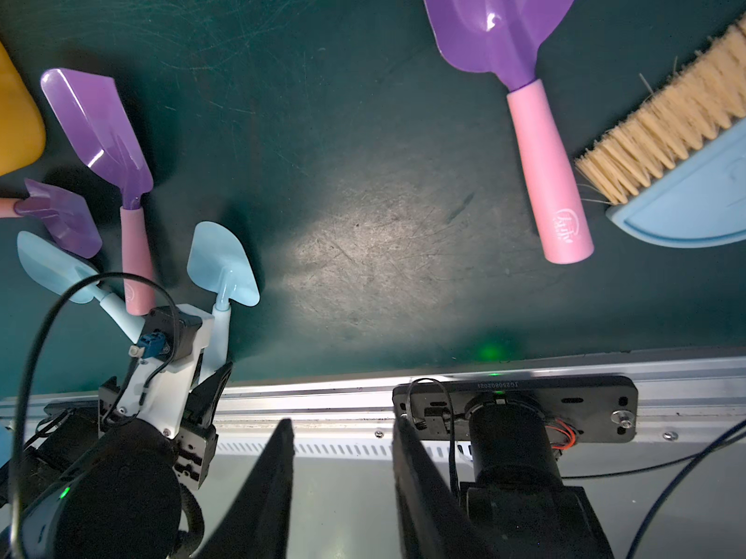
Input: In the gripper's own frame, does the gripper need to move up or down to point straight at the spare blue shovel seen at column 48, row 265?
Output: You'd move down.
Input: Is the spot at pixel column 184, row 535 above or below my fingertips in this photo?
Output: The spot at pixel column 184, row 535 appears below the fingertips in the photo.
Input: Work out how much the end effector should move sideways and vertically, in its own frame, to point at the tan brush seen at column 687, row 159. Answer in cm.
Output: Move the gripper 19.3 cm right and 5.9 cm up.
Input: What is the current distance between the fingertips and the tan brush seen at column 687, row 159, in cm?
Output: About 23.4 cm.
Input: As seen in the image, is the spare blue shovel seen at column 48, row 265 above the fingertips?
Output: Yes.
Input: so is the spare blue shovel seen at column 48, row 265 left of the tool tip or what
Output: Yes.
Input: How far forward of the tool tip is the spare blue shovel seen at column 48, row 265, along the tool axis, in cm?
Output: Around 23.9 cm to go.
